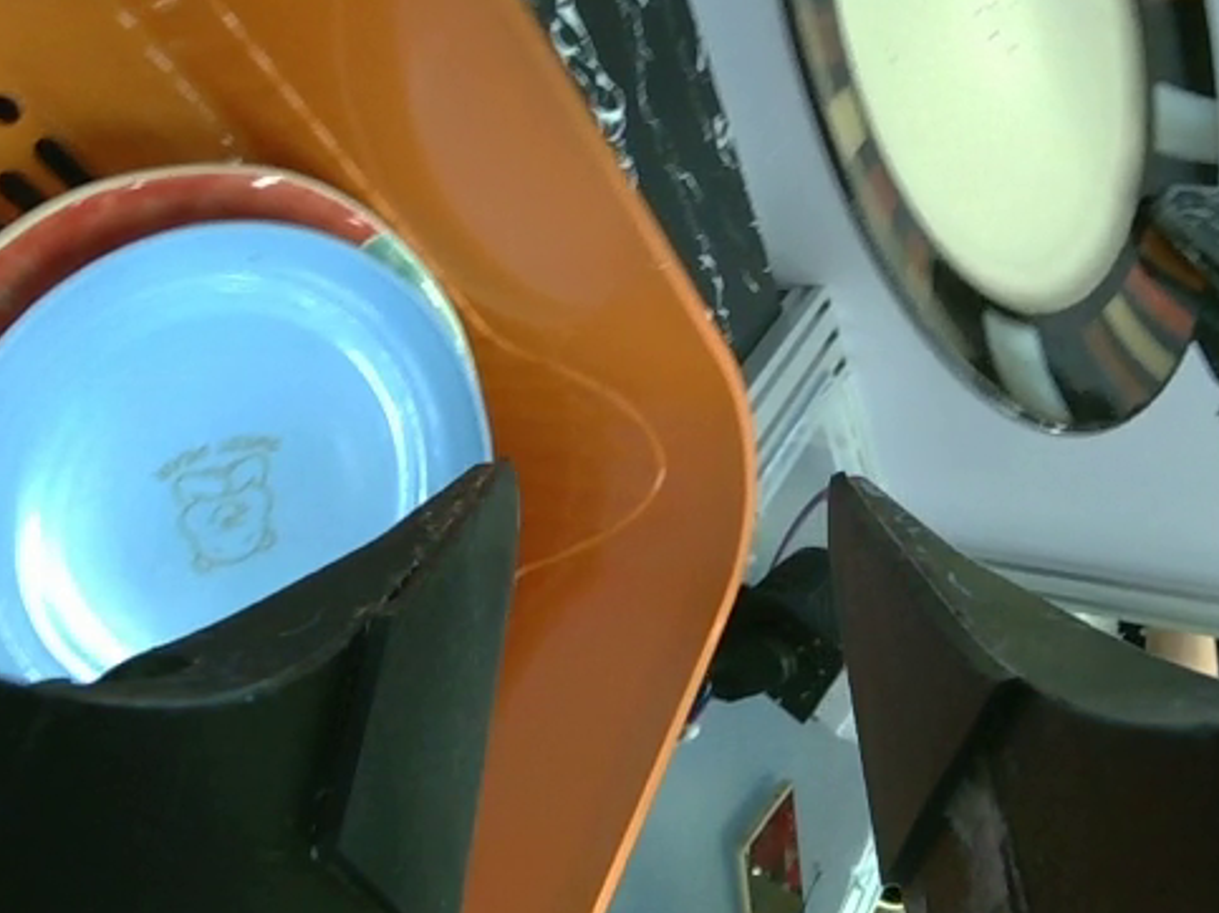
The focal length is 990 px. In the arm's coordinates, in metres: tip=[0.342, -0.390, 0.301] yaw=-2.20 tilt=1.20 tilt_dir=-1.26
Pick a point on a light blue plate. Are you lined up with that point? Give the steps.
Light blue plate: pixel (223, 407)
Going straight down, the gripper lands at: (11, 414)
Error right in the image ≈ 0.071 m
Error up in the image ≈ -0.002 m
Image right, in the arm's axes = (cos(yaw), sin(yaw)) = (cos(-2.20), sin(-2.20)) = (-0.589, -0.808)
Image up, in the arm's axes = (-sin(yaw), cos(yaw)) = (0.808, -0.589)
Move = error right * image right + error up * image up = 0.071 * (-0.589, -0.808) + (-0.002) * (0.808, -0.589) = (-0.043, -0.056) m
Goal = tip + move = (0.342, -0.390) + (-0.043, -0.056) = (0.299, -0.446) m
Length of the move = sqrt((-0.043)^2 + (-0.056)^2) = 0.071 m
Lined up (within 0.02 m)? 0.071 >= 0.02, so no
